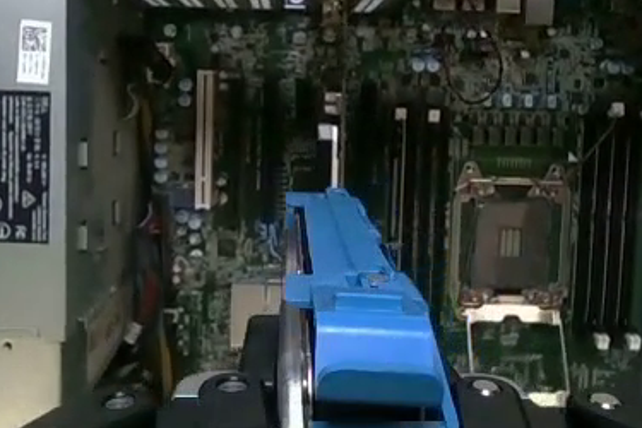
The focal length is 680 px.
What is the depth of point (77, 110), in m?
0.30
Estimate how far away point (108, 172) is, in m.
0.35
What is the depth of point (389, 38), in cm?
42.0
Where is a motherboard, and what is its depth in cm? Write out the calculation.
Position in the image: (485, 125)
Opposite edges: (151, 174), (636, 197)
Apparent size = sqrt((636 - 151)^2 + (197 - 174)^2) = 486 px
Physical size ≈ 30.8 cm
Distance from the camera = focal length * physical size / apparent size = 680 * 30.8 / 486 = 43.1 cm
